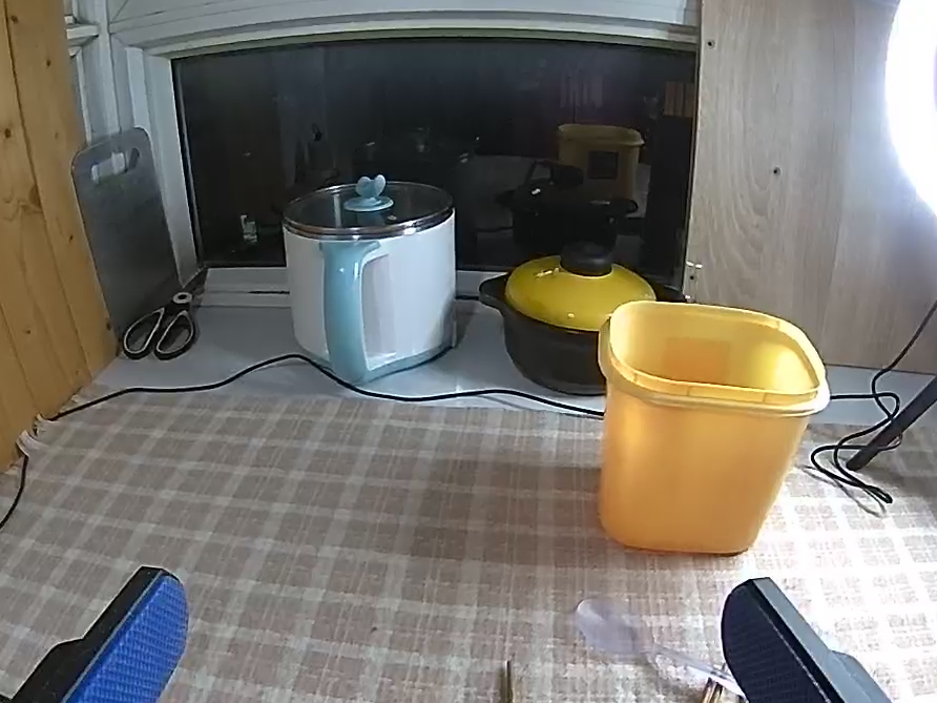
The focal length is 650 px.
Q: Need depth of the yellow-lidded pot from the camera.
A: I'd say 547 millimetres.
Q: At which pixel can you see an empty yellow bin, and how far away, in mm?
A: column 704, row 425, 348 millimetres
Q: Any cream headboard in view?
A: no
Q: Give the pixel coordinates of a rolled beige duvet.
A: This photo doesn't show any rolled beige duvet.
